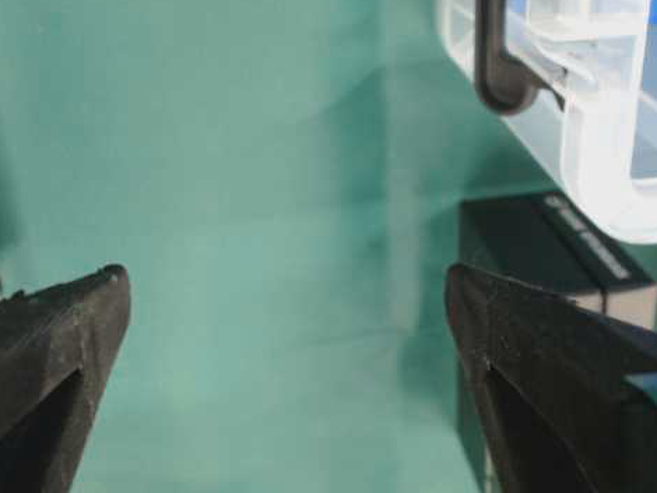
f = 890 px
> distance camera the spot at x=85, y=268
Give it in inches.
About 15.4 in
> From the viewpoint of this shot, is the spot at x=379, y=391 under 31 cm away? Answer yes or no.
No
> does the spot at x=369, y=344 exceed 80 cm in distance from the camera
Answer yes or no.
No
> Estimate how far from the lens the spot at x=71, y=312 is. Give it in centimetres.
About 13.1 cm
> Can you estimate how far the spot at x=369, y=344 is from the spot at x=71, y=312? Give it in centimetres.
About 31.7 cm
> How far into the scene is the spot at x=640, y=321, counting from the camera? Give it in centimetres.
About 35.4 cm
